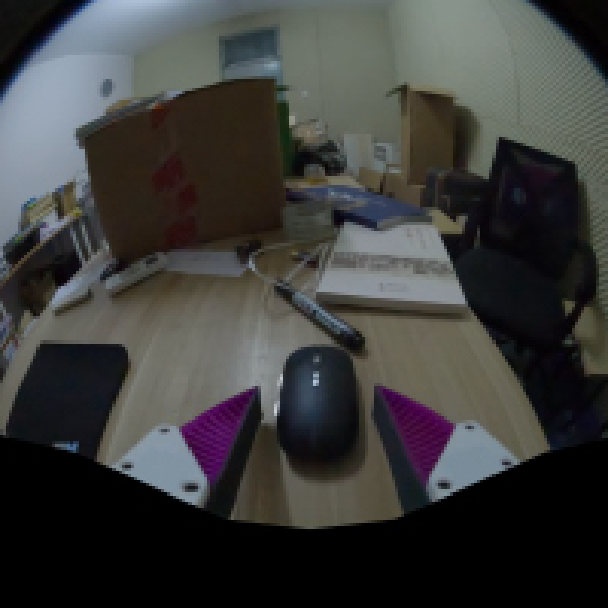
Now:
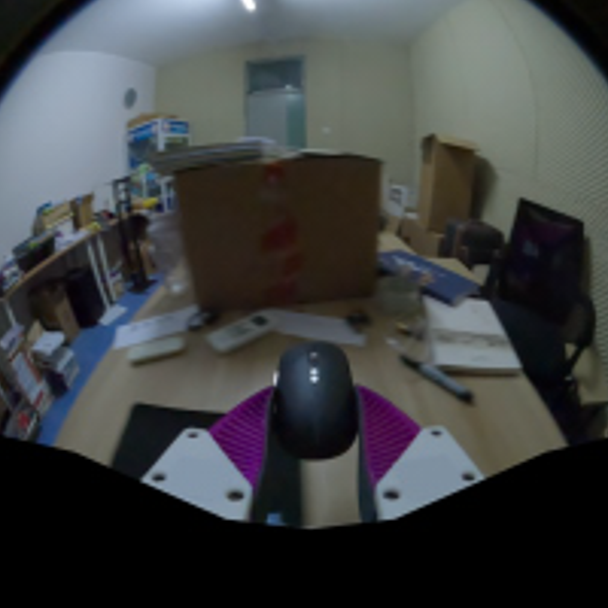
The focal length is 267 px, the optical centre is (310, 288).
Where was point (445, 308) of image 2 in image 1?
[366, 232]
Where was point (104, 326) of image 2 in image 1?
hidden
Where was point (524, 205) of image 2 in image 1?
[503, 144]
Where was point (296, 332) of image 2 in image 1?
[182, 269]
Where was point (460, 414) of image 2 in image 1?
hidden
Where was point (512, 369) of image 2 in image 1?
[449, 306]
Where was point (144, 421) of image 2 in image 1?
[42, 355]
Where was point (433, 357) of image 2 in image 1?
[318, 284]
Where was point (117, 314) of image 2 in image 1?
hidden
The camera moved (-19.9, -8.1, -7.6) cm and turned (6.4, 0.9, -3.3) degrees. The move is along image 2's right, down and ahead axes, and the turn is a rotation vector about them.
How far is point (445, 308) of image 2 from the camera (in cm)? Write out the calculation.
Same point in image 1: (366, 232)
Lens distortion: too large to triangulate
Estimated depth ≈ 51.8 cm
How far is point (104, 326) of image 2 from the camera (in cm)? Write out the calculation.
Same point in image 1: hidden, so can't triangulate
Estimated depth ≈ 165.3 cm
